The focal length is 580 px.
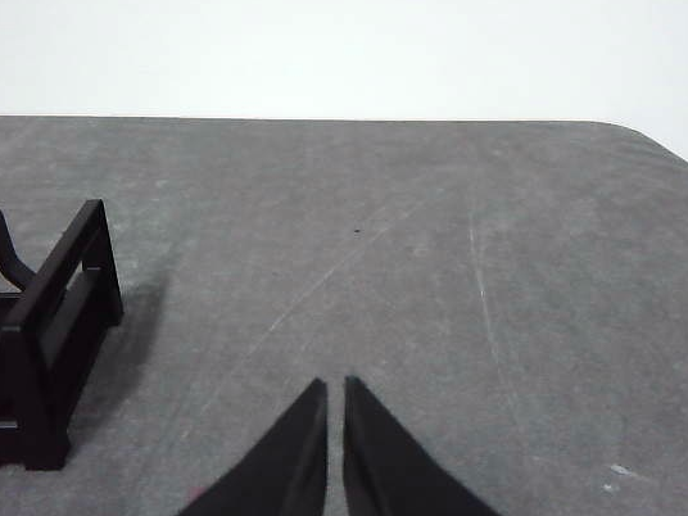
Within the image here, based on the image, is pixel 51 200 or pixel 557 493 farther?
pixel 51 200

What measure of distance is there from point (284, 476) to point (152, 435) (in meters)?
0.219

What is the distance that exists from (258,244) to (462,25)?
0.400 meters

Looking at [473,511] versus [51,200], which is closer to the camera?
[473,511]

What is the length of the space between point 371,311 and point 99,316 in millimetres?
163

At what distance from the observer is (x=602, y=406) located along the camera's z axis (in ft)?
1.009

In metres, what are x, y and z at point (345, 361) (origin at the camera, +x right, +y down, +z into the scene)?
(0.001, 0.059, 0.330)

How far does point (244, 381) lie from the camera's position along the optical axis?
311mm

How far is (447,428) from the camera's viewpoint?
0.948 feet

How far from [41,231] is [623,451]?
0.417 metres

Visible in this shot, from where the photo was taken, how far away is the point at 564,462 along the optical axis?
0.901ft

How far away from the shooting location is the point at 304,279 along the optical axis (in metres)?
0.402

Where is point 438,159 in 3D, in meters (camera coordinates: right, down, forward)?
(0.101, -0.105, 0.619)

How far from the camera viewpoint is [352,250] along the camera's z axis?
0.440 meters

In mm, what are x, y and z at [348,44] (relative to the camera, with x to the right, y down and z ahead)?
(5, -248, 673)

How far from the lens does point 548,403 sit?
0.308 metres

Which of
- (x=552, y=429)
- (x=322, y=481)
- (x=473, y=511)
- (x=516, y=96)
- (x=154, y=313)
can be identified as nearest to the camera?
(x=473, y=511)

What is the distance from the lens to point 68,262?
271 millimetres

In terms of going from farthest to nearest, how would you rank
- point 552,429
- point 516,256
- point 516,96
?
1. point 516,96
2. point 516,256
3. point 552,429

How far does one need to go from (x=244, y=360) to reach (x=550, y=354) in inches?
6.99

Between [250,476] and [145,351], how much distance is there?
0.268m

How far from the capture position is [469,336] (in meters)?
0.354

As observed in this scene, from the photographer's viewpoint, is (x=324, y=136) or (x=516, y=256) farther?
(x=324, y=136)
